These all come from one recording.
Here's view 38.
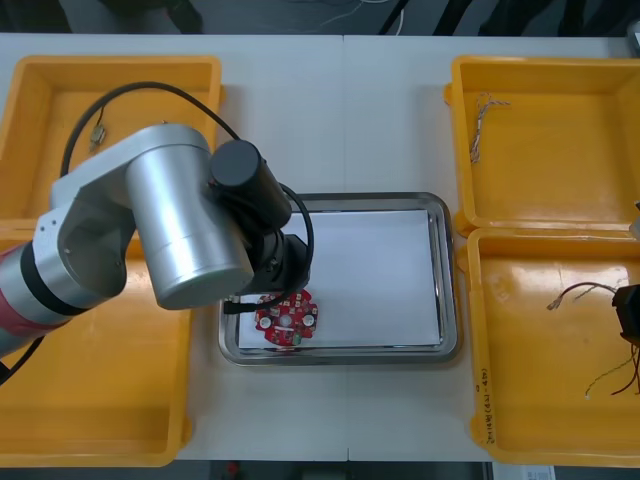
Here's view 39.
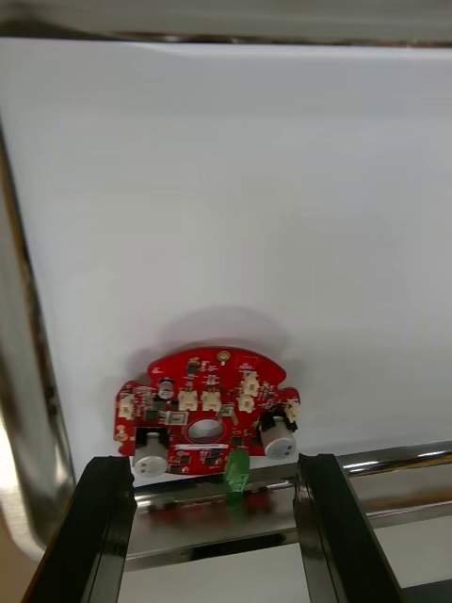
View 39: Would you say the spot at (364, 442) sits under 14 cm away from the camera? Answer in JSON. {"estimate": false}
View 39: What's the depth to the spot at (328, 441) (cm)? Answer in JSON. {"estimate_cm": 21.7}
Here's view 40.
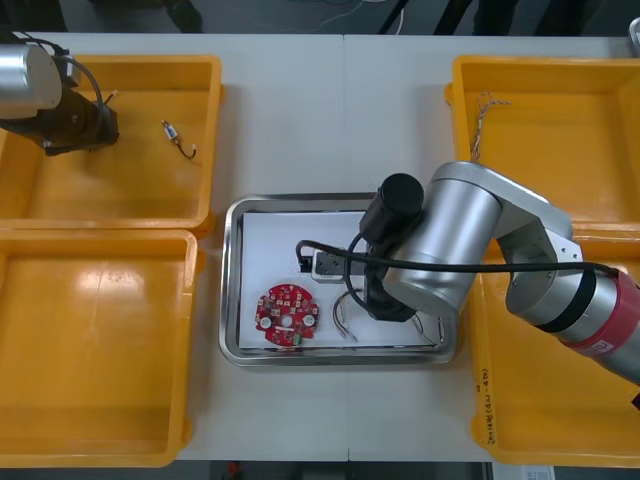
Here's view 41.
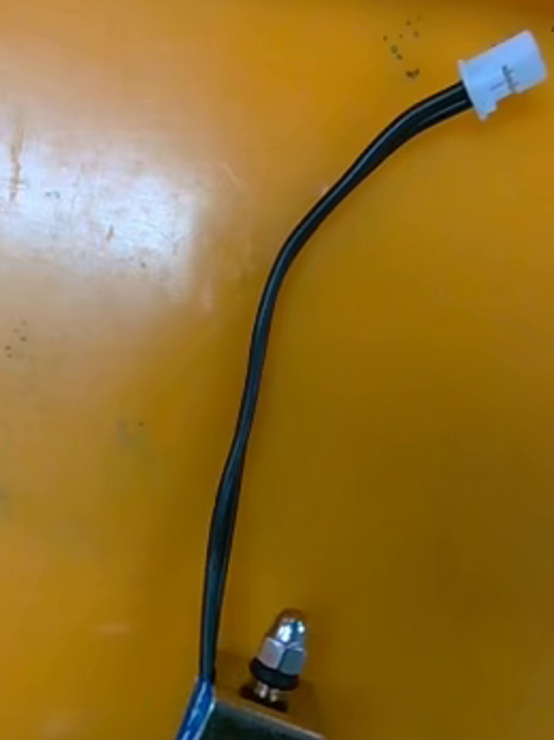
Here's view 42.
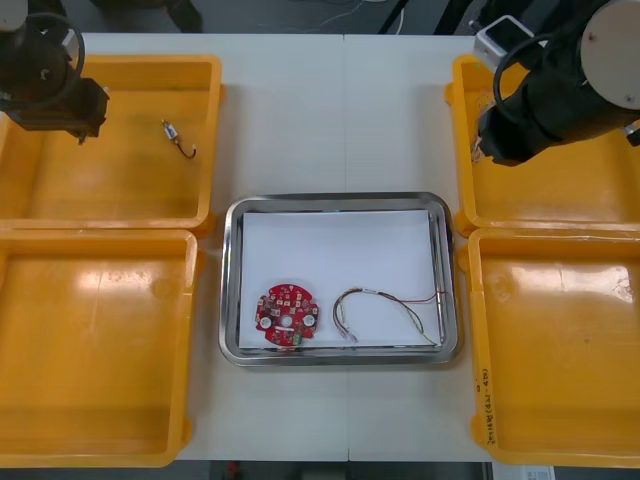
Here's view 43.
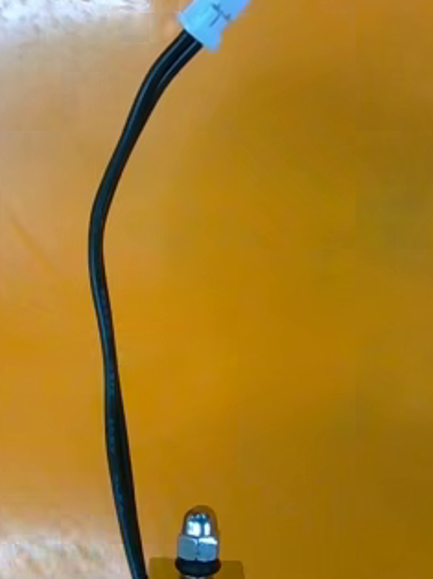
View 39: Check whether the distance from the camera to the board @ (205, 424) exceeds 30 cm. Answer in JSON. {"estimate": false}
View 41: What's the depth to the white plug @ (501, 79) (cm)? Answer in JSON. {"estimate_cm": 9.6}
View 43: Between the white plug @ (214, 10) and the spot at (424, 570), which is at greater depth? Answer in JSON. {"estimate": "spot at (424, 570)"}
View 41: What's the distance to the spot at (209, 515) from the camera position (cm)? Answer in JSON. {"estimate_cm": 10.2}
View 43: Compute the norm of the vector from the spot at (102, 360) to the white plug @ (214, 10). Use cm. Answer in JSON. {"estimate_cm": 8.1}
